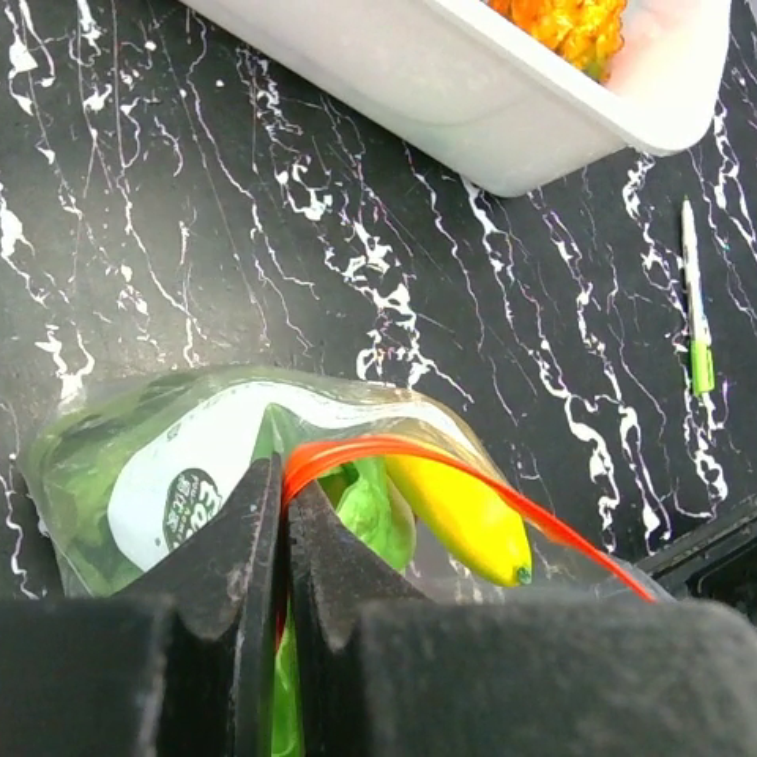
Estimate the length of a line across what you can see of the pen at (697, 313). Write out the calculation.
Actual size ~ 16.0 cm
Opposite edges: (691, 208), (703, 394)
Size in the image = sqrt((703 - 691)**2 + (394 - 208)**2) = 186 px
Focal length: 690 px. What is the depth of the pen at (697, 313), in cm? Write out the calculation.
Depth = focal length * actual size / size in the image = 690 * 16.0 / 186 = 59.4 cm
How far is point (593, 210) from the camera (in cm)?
54.1
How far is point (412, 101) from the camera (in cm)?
41.6
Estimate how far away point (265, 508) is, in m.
0.109
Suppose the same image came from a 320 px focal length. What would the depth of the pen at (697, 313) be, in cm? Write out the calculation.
Depth = focal length * actual size / size in the image = 320 * 16.0 / 186 = 27.5 cm
